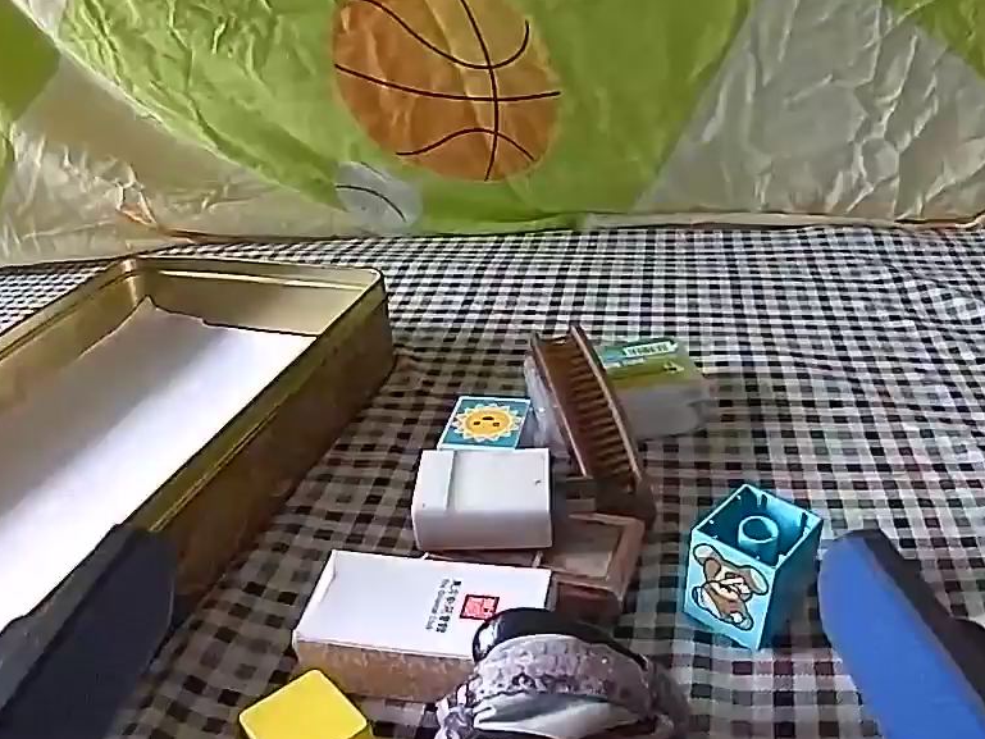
**Question:** need width of the white charger at (473, 496)
In metres, please. Answer in JSON.
**Answer:** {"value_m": 0.046}

**Question:** When you look at this photo, can you tell me which of the two, the yellow cube at (309, 733) or the white charger at (473, 496), is positioned farther away from the camera that took it? Answer in JSON.
**Answer:** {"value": "white charger"}

**Question:** Taking depth into account, what's the distance between the white charger at (473, 496) and the yellow cube at (309, 733)? In metres, please. Answer in JSON.
**Answer:** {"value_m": 0.098}

